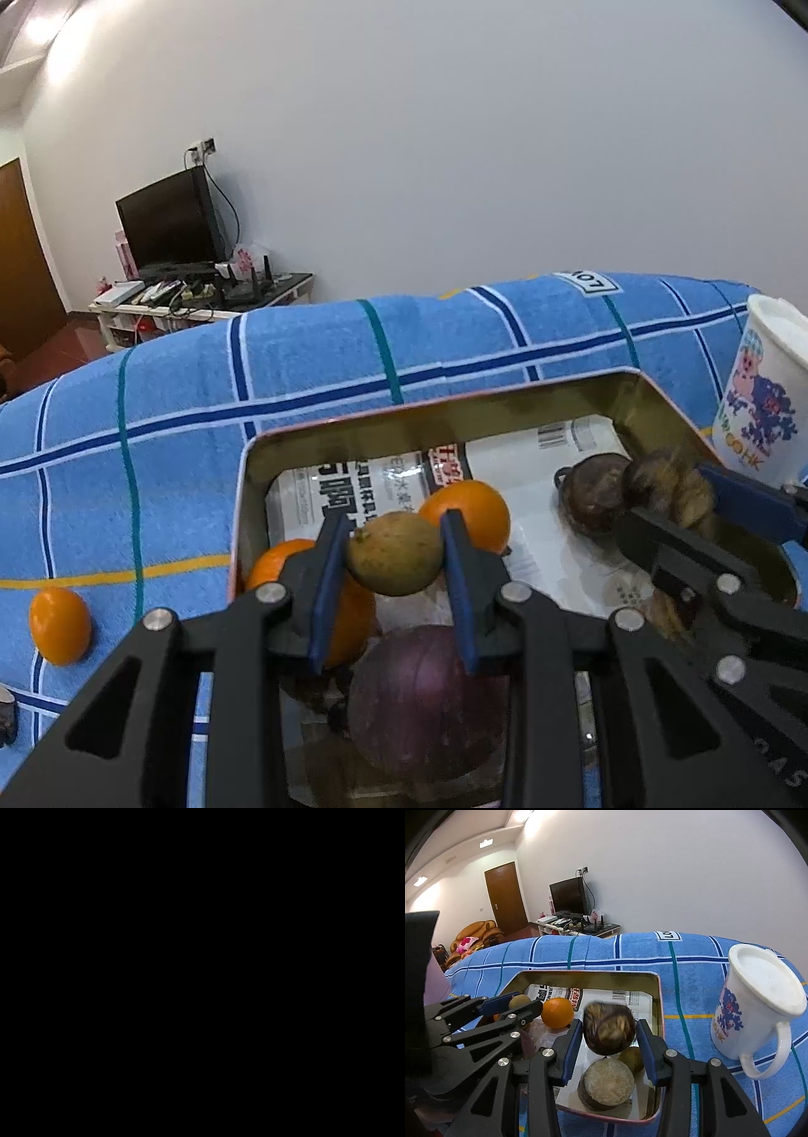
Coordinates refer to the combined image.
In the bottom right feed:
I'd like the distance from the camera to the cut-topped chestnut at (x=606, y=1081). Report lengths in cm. ~9.2 cm.
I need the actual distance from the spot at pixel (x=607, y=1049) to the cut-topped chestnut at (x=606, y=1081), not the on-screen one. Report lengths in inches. ~1.0 in.
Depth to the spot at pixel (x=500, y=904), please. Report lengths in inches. ~117.0 in.
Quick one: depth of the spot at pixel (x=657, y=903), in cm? ~104.5 cm.
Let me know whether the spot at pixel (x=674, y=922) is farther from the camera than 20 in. Yes.
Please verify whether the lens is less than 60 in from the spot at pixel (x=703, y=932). Yes.
